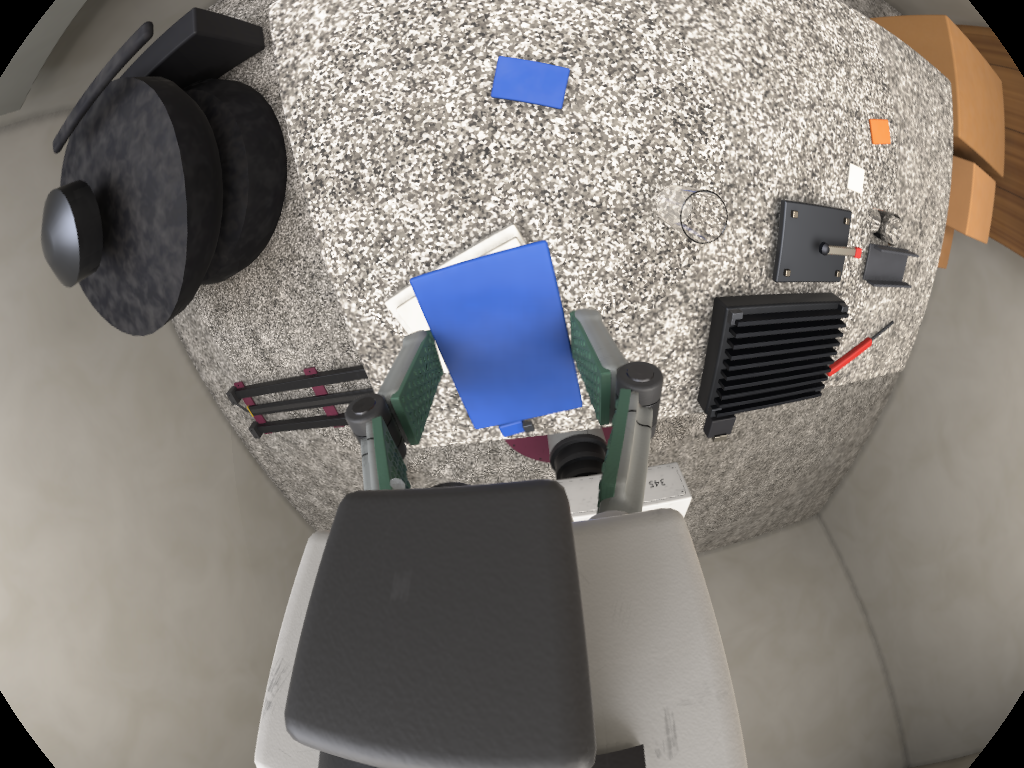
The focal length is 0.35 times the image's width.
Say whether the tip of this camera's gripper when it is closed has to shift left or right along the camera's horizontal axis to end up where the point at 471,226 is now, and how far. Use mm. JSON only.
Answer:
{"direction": "left", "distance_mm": 51}

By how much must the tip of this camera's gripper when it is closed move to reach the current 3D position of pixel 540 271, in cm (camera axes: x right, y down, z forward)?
(1.6, -3.3, -1.5)

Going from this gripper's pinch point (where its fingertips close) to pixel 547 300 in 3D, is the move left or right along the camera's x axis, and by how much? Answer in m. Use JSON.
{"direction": "right", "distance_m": 0.019}

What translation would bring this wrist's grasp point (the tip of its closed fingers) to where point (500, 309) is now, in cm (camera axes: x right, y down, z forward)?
(-0.1, -1.8, -0.5)

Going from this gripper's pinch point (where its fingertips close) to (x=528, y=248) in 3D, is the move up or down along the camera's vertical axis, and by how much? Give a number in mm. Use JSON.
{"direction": "up", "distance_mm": 40}

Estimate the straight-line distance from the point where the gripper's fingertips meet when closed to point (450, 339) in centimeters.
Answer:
2.5

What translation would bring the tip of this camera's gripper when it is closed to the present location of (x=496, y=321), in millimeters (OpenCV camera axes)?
(-3, -14, -2)

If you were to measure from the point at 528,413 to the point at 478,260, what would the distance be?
8.5cm

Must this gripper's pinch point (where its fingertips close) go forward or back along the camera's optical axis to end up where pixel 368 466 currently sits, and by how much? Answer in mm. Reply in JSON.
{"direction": "back", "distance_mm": 53}

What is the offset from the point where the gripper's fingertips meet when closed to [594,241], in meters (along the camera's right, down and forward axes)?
(0.119, -0.185, 0.308)

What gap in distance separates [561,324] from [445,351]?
5.5 centimetres

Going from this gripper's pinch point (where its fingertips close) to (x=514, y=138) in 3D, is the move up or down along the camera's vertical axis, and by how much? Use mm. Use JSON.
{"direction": "up", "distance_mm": 297}

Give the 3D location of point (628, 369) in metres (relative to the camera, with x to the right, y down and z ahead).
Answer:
(0.038, -0.005, 0.113)

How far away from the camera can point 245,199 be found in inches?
29.36

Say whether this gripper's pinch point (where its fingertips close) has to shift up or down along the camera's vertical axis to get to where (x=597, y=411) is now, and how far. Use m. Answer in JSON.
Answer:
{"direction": "down", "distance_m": 0.024}

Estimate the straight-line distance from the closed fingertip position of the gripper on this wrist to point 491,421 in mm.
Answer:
48

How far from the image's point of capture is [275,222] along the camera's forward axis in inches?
36.43

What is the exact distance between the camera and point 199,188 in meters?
0.506

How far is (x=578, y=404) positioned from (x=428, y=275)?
99 mm

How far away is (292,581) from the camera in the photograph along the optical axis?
1.678 meters
